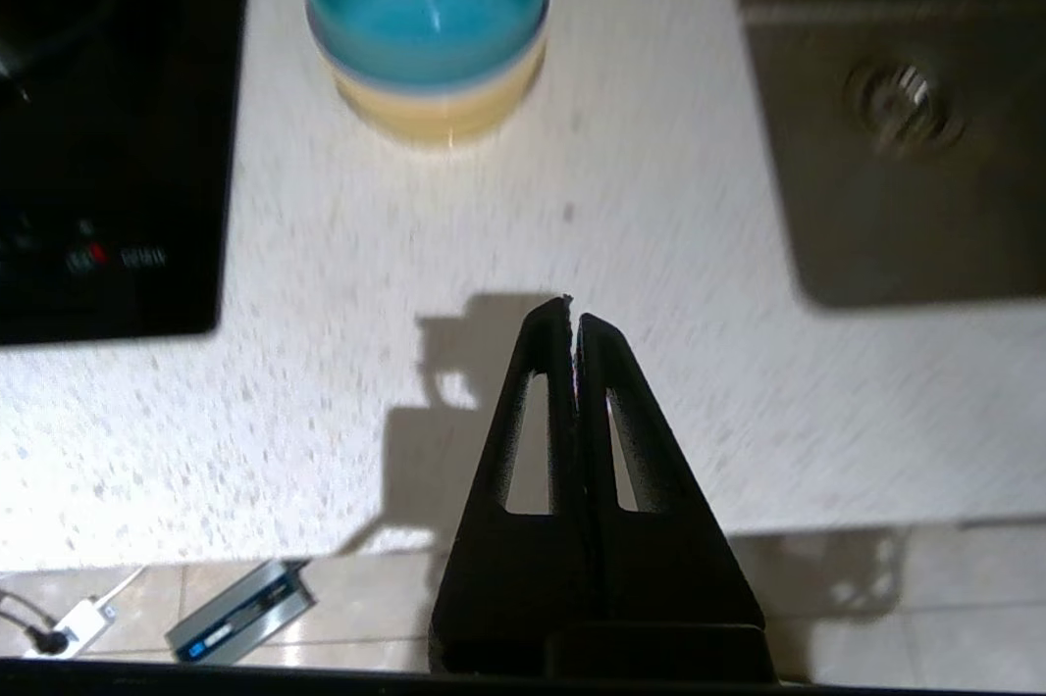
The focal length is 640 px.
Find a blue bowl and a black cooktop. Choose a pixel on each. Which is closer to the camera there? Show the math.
Blue bowl: pixel (409, 37), depth ≈ 29.0 cm
Black cooktop: pixel (56, 96), depth ≈ 36.7 cm
Comparison: 29.0 < 36.7
Answer: blue bowl
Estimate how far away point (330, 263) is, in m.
0.34
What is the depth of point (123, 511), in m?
0.30
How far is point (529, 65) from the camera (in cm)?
33.7
